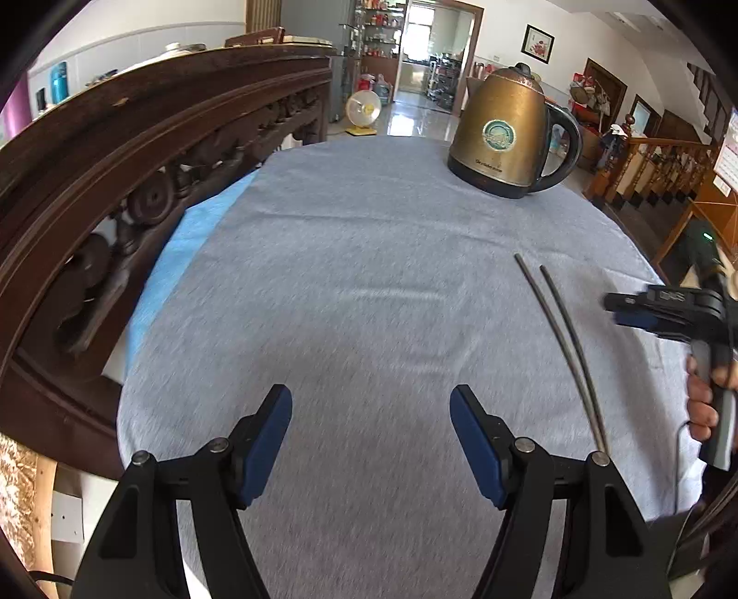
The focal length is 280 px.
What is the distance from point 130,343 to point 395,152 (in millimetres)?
480

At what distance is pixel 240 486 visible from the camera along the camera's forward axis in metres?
0.061

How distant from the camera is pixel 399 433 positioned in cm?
17.3

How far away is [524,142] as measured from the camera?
1.057 feet

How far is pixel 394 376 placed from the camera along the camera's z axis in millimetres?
197

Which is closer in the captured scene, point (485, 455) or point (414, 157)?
point (485, 455)

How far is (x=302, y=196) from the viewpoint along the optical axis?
1.052 feet

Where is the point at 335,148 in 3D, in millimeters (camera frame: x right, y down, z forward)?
(-58, -295, 431)

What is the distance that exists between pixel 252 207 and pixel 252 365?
0.206 metres

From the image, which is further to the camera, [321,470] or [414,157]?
[414,157]

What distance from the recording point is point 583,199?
1.662 ft

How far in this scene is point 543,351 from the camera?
0.222 meters

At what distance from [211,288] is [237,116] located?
0.280m

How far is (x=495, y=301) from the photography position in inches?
9.90

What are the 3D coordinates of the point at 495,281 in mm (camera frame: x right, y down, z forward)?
(130, -36, 268)

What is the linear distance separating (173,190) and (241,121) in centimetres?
17.0

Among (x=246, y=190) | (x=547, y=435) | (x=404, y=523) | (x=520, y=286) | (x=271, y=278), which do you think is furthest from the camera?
(x=246, y=190)

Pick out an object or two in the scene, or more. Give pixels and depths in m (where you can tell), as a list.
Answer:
- staircase railing [654, 170]
- dark carved wooden sideboard [115, 166]
- brass electric kettle [505, 134]: 0.321 m
- grey tablecloth [369, 286]: 0.244 m
